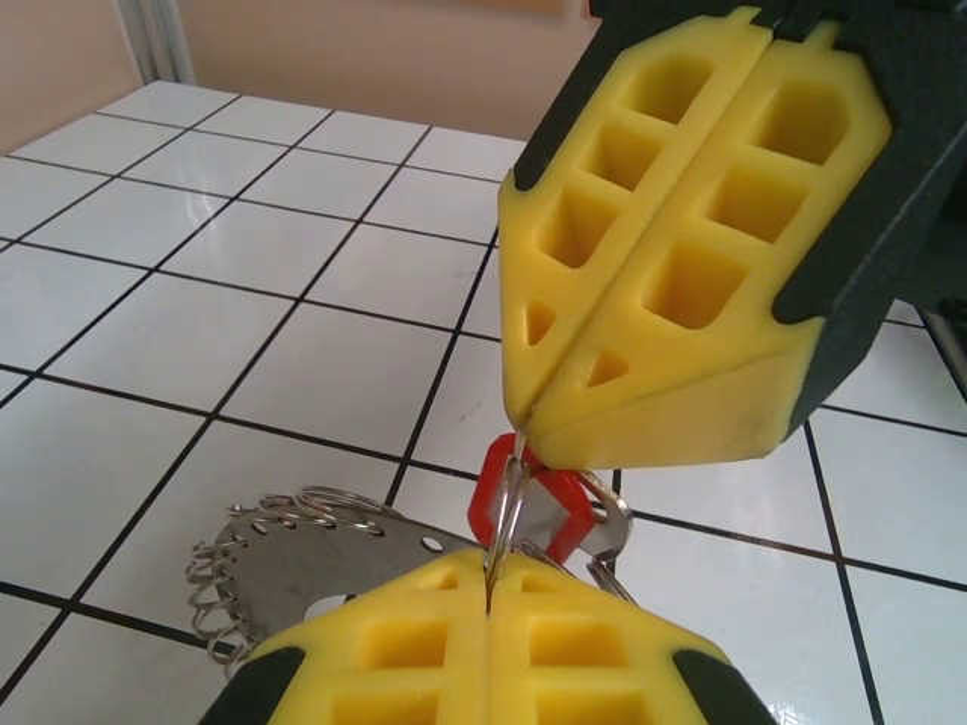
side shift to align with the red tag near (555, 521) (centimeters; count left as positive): -1
